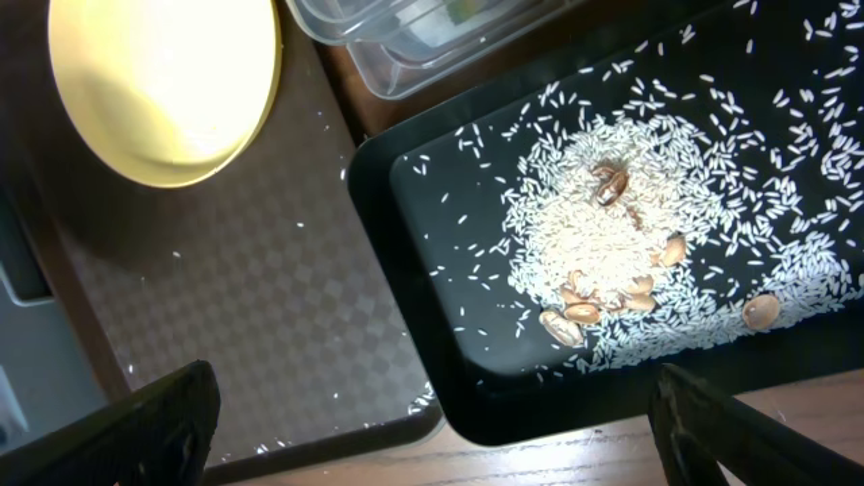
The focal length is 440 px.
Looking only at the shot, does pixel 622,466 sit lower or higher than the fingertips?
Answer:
lower
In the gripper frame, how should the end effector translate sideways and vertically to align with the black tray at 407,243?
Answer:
left 1.5 cm and down 4.6 cm
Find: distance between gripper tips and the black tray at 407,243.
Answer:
18.7 cm
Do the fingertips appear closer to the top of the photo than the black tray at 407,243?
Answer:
no
